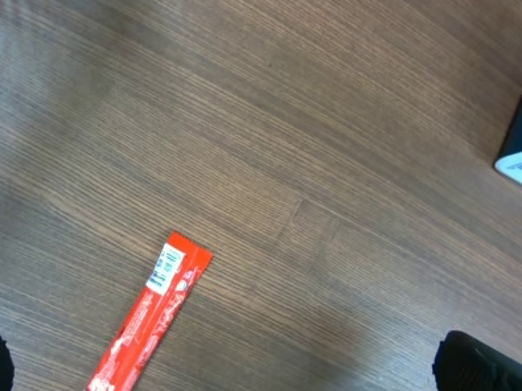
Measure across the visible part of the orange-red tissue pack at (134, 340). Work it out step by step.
True size ≈ 2.7 cm
Edge pixels: (119, 332), (152, 351)
Apparent size = √((152 - 119)² + (351 - 332)²) = 38 px
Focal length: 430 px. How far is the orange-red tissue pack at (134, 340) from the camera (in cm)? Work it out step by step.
Depth = focal length · true size / apparent size = 430 · 2.7 / 38 = 30.6 cm
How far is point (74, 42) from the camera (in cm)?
29.8
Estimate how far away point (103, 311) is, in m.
0.303
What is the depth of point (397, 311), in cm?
35.3
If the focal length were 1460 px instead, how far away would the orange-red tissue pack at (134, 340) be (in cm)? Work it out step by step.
Depth = focal length · true size / apparent size = 1460 · 2.7 / 38 = 103.7 cm
